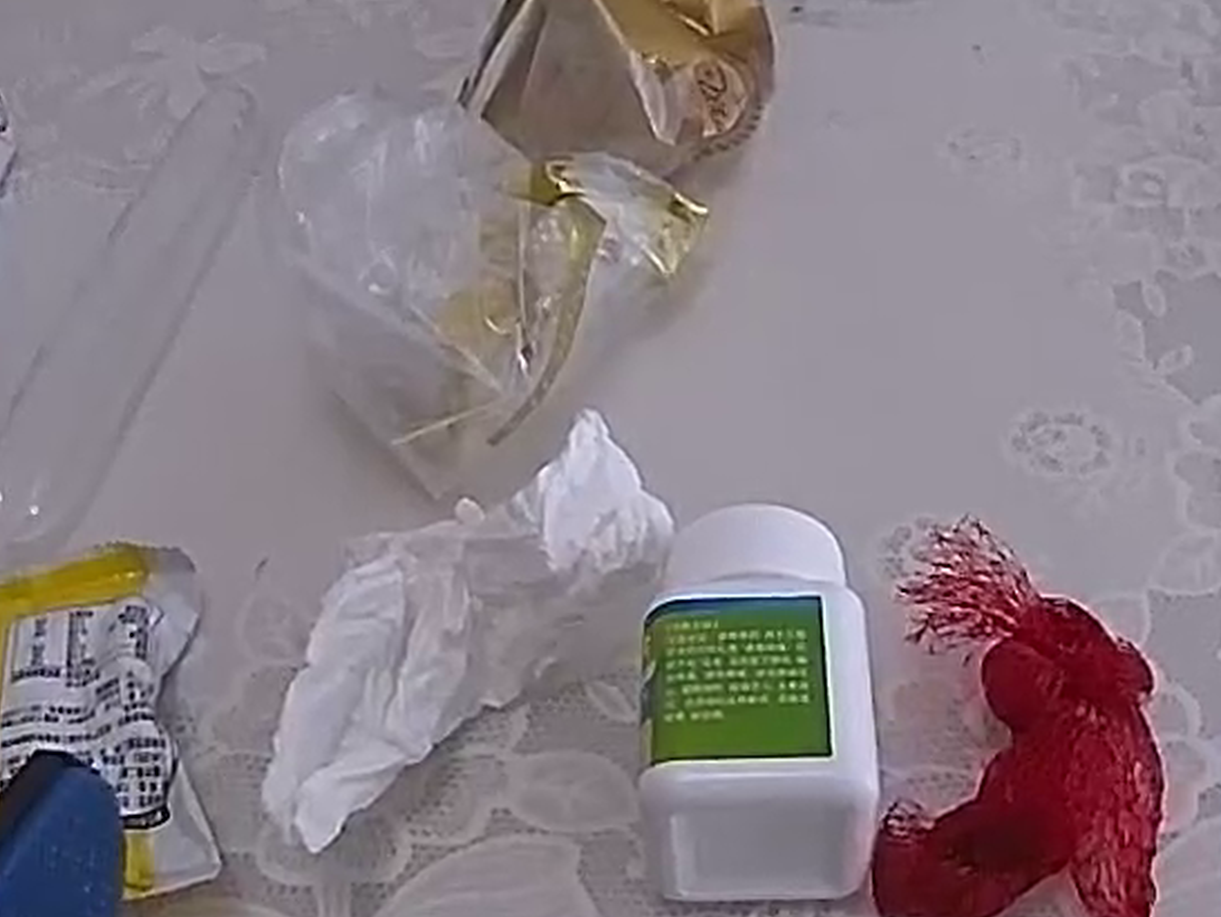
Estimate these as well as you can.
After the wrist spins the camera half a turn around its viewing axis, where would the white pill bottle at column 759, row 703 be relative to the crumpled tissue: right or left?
left

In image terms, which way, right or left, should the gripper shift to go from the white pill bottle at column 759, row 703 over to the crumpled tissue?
left

